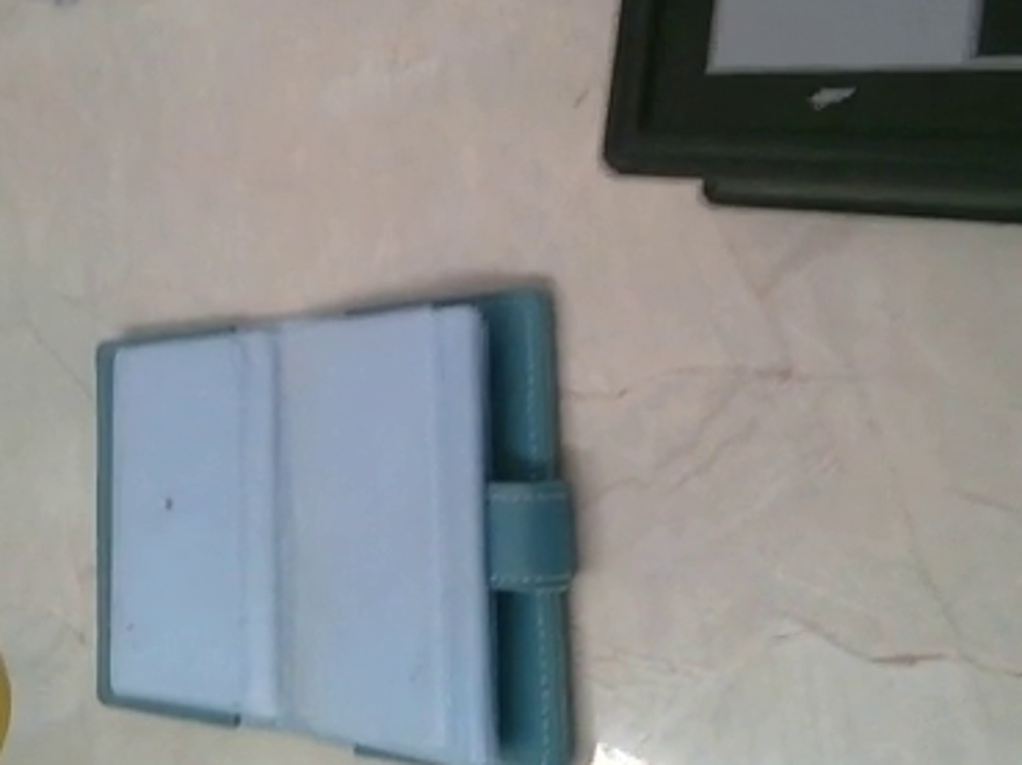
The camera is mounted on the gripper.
Q1. Let's figure out how wide the blue wallet seen at (x=338, y=504) is. Measure in cm.
A1. Approximately 9.7 centimeters.

